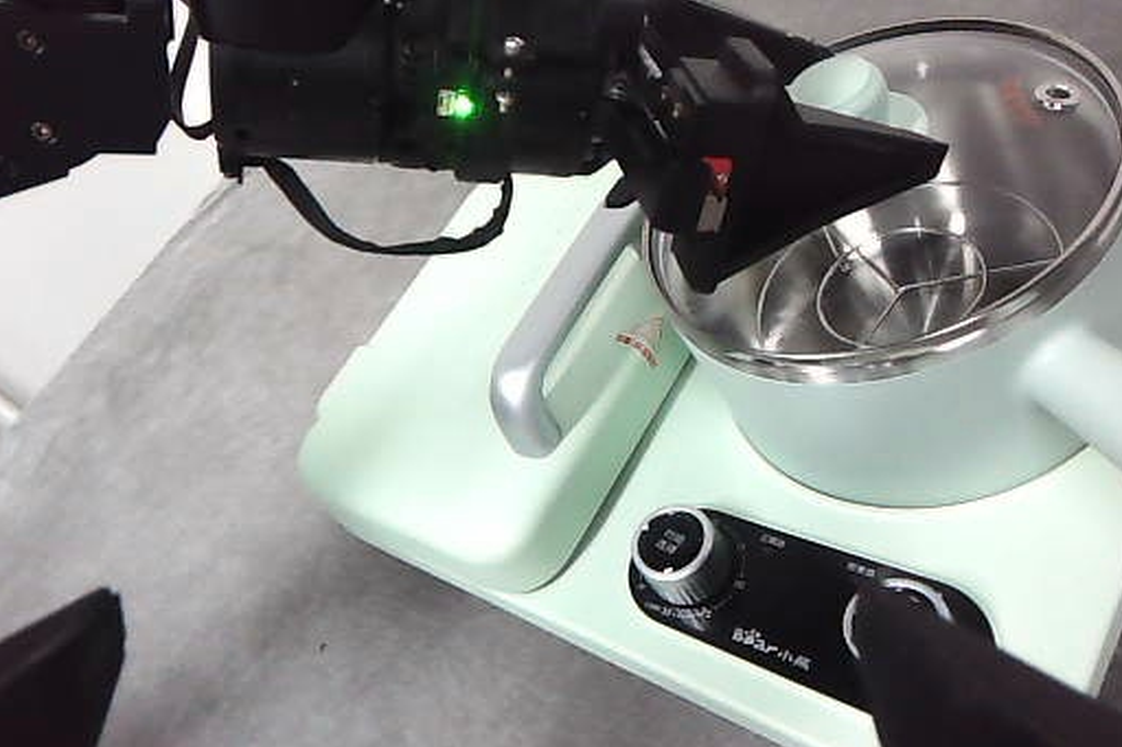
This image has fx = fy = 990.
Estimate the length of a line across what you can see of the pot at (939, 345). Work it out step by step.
Real size: about 16.8 cm
Opposite edges: (904, 27), (909, 505)
Apparent size = sqrt((909 - 904)^2 + (505 - 27)^2) = 478 px
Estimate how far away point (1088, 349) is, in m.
0.290
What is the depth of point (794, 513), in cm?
37.5
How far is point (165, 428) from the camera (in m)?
0.742
